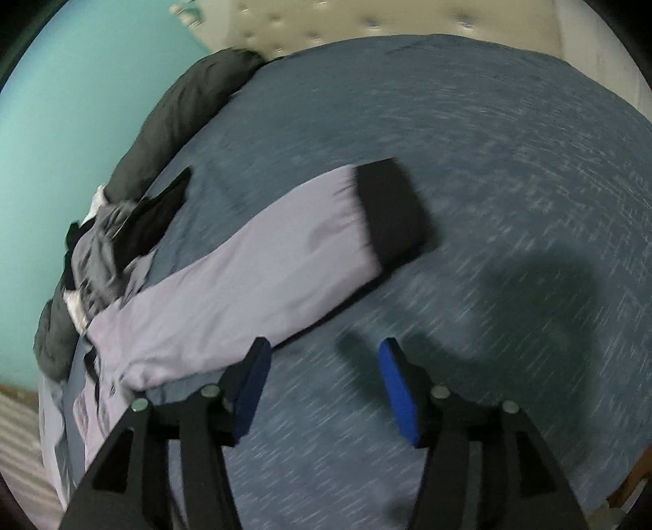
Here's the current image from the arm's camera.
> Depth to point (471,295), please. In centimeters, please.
15.0
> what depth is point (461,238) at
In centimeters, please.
16.6
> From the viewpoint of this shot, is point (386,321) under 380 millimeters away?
yes
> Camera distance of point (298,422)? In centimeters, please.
17.7
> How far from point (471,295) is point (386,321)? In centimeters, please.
6.4
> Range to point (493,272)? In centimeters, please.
14.6
